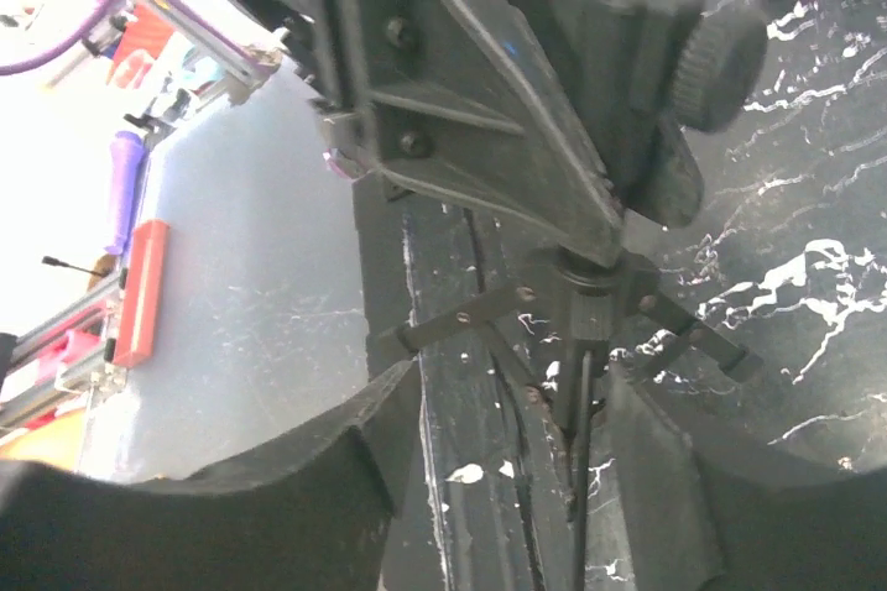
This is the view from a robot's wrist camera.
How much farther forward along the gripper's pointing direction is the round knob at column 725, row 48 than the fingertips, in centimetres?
1.1 centimetres.
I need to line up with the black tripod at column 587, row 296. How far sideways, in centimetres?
2.0 centimetres right.
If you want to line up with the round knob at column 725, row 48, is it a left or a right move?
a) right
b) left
a)
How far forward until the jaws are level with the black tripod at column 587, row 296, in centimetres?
1.2 centimetres.
